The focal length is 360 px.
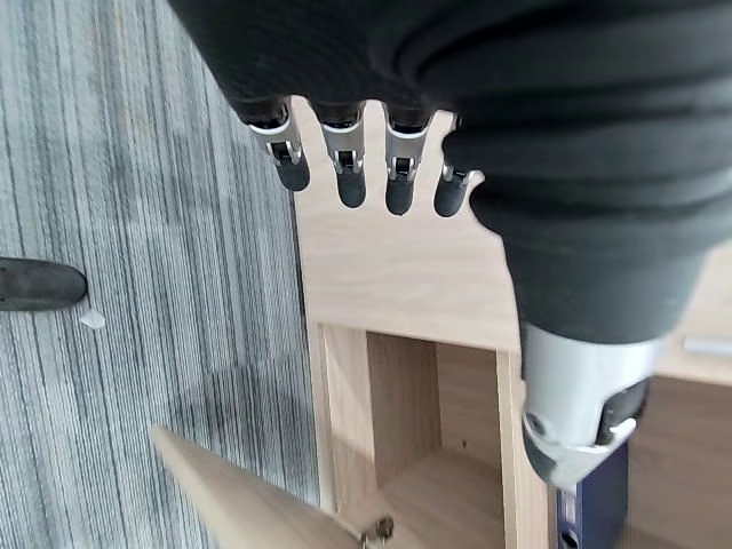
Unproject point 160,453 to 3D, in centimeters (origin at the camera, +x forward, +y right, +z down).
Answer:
(57.5, -34.1, 25.5)

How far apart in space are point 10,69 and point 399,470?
0.965 meters

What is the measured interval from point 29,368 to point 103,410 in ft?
0.351

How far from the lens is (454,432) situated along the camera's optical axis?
0.900m

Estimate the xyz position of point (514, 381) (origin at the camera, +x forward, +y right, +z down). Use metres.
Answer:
(0.436, 0.171, 0.106)

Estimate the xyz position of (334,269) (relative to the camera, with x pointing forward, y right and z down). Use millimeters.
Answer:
(645, -71, -45)

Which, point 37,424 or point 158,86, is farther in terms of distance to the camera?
point 158,86

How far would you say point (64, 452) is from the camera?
0.493 meters

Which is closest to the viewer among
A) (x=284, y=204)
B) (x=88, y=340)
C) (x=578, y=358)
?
(x=578, y=358)

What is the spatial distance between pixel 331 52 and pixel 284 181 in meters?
0.112

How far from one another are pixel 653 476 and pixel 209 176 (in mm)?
928

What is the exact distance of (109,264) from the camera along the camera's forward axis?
1.730ft

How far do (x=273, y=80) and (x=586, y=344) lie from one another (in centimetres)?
8.2

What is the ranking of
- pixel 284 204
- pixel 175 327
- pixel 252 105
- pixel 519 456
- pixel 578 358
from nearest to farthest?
pixel 578 358 < pixel 252 105 < pixel 519 456 < pixel 175 327 < pixel 284 204

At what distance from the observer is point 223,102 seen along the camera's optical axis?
0.632m

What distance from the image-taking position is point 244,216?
2.172 ft

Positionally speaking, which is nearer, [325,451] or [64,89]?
[64,89]

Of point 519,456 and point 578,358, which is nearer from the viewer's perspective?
point 578,358

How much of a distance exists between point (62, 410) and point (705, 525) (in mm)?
997

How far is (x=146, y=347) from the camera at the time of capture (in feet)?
1.841

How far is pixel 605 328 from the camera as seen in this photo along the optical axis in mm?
62

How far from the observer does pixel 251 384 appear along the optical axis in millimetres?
676

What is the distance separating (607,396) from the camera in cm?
6.9
